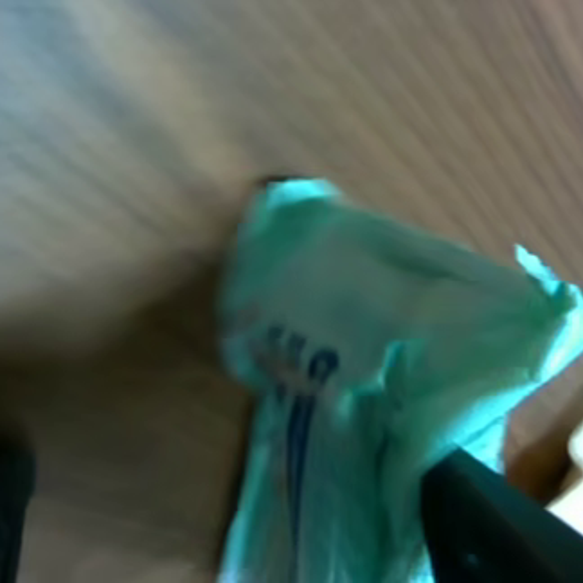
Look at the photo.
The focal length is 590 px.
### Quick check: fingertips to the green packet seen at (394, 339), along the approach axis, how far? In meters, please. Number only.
0.006

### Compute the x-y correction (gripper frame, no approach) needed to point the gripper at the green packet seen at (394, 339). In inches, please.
1.0 to the right; 0.8 up

